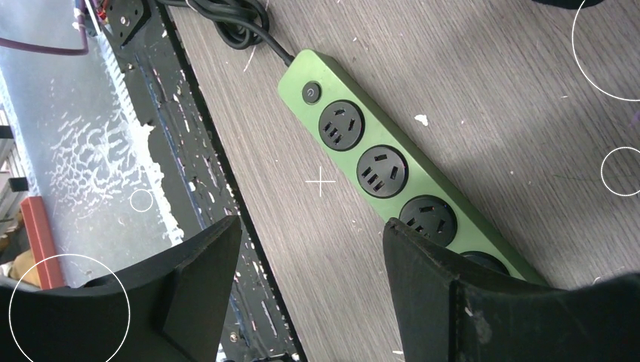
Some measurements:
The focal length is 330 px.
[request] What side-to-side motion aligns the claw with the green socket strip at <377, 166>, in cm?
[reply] Right: 4.5 centimetres
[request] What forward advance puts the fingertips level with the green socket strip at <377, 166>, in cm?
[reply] 7.0 centimetres
